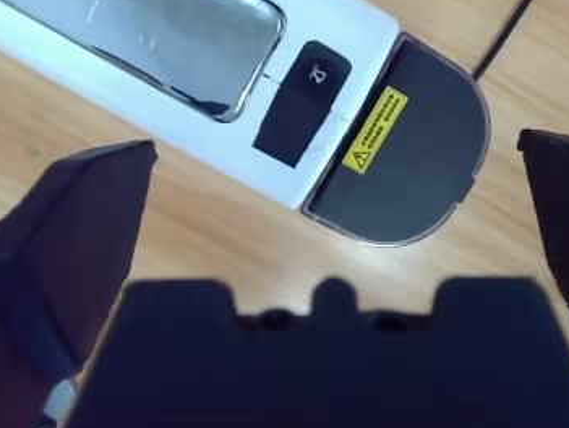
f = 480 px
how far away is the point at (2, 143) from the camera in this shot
16.9in
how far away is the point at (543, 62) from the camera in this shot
14.5in
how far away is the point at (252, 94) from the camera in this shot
7.2in
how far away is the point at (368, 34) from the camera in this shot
7.2in
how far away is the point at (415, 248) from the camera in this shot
16.4in
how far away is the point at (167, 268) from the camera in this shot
17.4in
